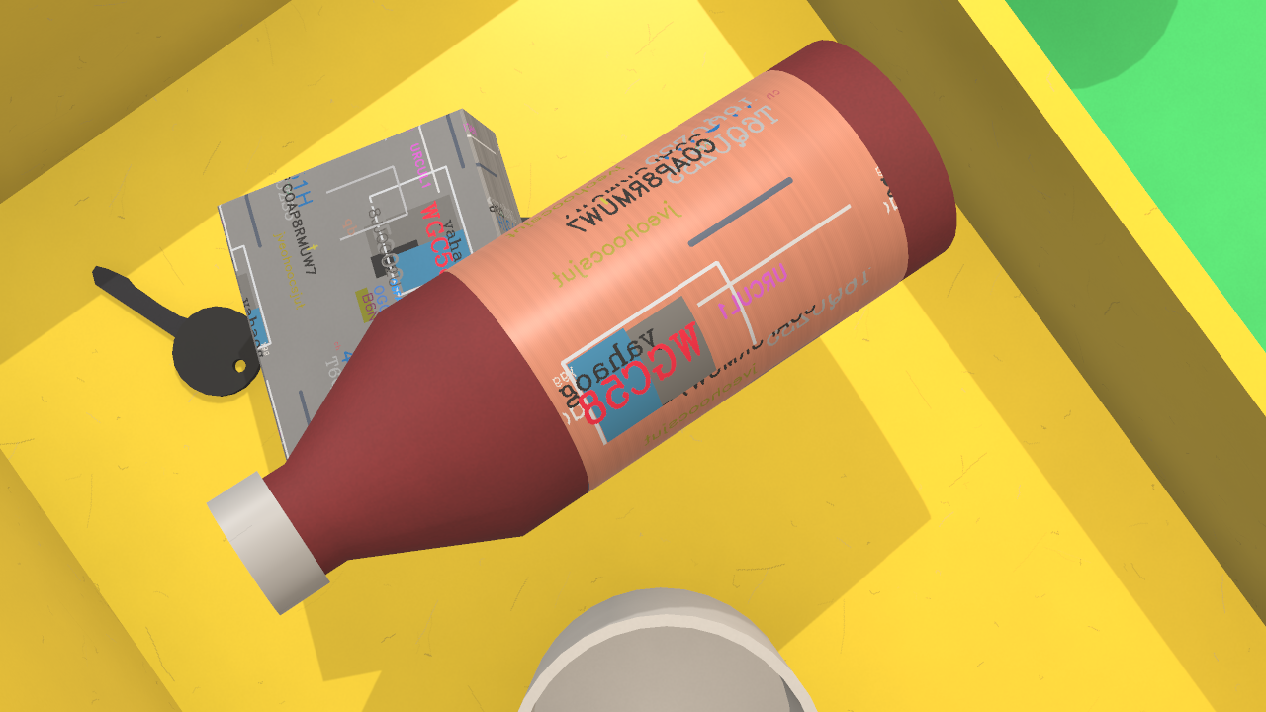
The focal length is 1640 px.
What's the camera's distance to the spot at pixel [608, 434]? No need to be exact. 36 centimetres
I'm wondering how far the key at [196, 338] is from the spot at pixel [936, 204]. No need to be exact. 24 centimetres
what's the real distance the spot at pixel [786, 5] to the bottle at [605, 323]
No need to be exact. 19 centimetres
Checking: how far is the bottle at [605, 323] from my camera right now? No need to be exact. 36 centimetres
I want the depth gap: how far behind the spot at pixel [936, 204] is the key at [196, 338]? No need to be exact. 12 centimetres
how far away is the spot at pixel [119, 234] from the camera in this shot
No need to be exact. 50 centimetres
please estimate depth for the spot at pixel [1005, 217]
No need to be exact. 47 centimetres
